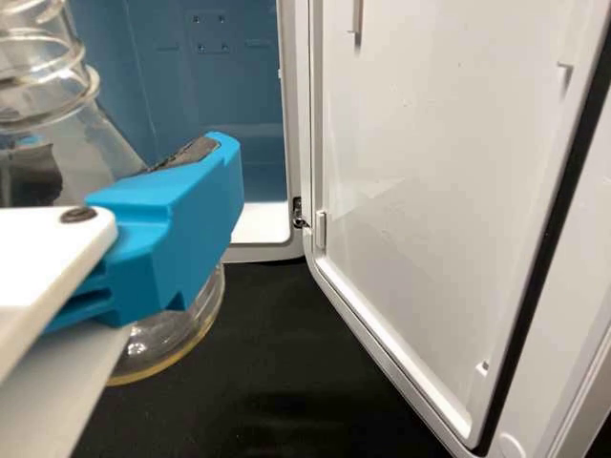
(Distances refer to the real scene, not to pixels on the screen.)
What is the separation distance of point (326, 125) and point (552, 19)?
18.6 centimetres

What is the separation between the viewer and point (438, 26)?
0.189m

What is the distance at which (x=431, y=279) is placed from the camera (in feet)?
0.775

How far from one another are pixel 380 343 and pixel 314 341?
0.062 m

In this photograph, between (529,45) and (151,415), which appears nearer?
(529,45)

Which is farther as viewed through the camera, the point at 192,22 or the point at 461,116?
the point at 192,22

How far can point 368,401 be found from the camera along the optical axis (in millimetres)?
294

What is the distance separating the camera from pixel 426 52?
20.0 centimetres

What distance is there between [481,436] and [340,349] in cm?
13.1

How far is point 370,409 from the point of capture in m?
0.288

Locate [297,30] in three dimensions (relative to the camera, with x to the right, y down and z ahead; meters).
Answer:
(-0.003, -0.153, 0.320)

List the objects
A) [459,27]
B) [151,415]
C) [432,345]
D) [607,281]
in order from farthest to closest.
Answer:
1. [151,415]
2. [432,345]
3. [459,27]
4. [607,281]

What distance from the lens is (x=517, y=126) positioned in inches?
6.39

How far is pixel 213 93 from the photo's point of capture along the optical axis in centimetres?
55.7

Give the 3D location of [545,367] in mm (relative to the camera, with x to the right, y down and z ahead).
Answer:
(101, 57, 174)

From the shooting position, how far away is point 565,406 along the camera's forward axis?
166mm

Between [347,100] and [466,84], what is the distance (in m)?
0.107

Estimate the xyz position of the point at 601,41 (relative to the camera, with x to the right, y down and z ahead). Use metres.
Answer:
(0.091, -0.057, 0.127)

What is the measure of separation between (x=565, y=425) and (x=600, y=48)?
14.0 cm

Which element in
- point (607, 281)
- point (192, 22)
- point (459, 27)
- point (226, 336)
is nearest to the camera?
point (607, 281)

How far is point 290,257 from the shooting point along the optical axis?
434mm

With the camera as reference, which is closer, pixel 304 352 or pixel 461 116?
pixel 461 116

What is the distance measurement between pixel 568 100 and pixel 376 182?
13.5 cm
